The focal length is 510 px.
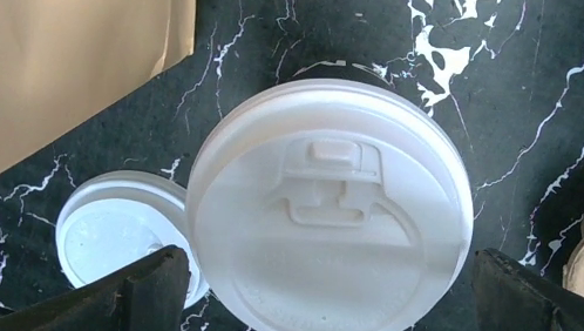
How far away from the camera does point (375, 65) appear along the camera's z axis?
0.24 meters

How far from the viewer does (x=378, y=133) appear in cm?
13.0

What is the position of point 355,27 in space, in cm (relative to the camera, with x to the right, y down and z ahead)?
(3.0, -6.4, 23.8)

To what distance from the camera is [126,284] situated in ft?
0.38

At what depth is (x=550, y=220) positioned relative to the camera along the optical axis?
26.4 centimetres

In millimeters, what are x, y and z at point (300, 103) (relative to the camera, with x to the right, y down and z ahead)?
(3, -16, 136)

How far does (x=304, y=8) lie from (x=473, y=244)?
155mm

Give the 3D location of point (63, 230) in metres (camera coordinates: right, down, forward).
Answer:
(-0.119, 0.035, 0.281)

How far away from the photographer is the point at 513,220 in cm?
26.7

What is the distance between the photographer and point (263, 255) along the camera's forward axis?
14.9cm

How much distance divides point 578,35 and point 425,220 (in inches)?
6.01

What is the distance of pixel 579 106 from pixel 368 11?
0.11 m

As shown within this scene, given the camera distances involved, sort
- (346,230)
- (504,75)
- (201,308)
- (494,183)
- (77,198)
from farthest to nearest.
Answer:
(201,308) > (77,198) > (494,183) > (504,75) > (346,230)

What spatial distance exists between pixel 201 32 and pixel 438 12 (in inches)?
4.33

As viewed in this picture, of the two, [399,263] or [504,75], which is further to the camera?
[504,75]

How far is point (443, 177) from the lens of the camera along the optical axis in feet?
0.44

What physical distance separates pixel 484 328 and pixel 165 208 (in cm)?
18.4

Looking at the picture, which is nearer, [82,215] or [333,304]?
[333,304]

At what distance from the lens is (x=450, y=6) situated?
0.751ft

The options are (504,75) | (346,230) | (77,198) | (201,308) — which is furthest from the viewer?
(201,308)

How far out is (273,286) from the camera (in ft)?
0.51
